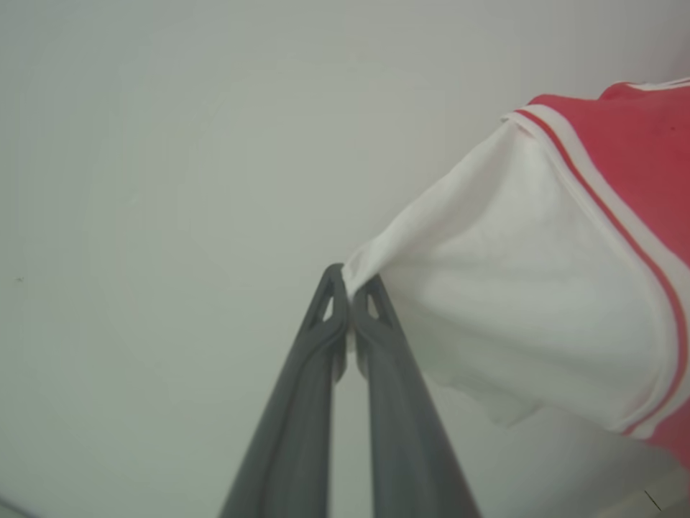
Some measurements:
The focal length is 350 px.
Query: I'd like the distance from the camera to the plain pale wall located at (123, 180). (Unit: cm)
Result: 28.2 cm
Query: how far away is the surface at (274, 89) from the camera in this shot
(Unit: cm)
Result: 26.0 cm
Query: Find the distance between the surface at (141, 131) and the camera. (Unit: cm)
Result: 27.1 cm
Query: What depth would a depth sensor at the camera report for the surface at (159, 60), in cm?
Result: 25.6 cm
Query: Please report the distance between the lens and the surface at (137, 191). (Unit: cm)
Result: 28.5 cm
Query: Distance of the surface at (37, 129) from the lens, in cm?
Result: 26.9 cm
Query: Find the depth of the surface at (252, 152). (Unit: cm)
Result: 27.4 cm
